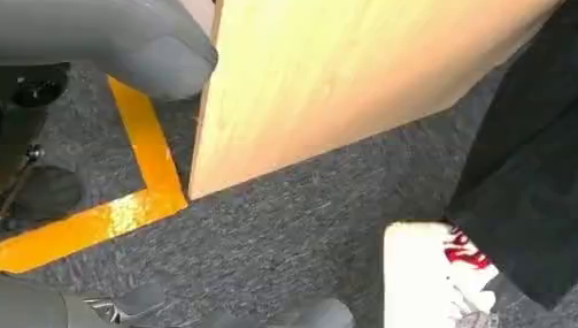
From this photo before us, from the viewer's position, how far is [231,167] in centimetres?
81.1

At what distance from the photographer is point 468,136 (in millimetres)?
1097

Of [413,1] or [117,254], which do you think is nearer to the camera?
[413,1]

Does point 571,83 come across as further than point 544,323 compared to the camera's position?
No

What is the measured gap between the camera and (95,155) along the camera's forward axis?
840 millimetres

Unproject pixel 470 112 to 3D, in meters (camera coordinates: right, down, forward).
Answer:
(0.379, -0.108, 1.122)

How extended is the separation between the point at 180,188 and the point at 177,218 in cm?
5.7

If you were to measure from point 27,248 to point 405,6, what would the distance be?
2.140 ft

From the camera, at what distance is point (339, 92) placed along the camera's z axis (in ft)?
2.432

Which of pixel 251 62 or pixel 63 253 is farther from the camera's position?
pixel 63 253

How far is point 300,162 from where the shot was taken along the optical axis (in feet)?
3.118

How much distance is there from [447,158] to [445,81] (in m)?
0.207

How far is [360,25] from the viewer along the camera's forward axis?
23.08 inches

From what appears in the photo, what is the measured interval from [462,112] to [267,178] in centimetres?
46.9

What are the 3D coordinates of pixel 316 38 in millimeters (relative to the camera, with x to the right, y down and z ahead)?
(28, -139, 569)

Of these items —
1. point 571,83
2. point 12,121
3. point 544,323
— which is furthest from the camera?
point 544,323

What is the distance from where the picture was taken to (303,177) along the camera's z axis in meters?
0.941

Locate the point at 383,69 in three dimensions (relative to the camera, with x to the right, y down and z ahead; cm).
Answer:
(12.9, -13.2, 73.2)

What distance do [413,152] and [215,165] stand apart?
0.447 meters

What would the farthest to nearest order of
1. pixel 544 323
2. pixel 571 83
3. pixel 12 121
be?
pixel 544 323 > pixel 571 83 > pixel 12 121

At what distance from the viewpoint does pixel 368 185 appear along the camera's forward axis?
0.977 m

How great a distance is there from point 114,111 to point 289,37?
1.542 feet

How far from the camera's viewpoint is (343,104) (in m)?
0.786
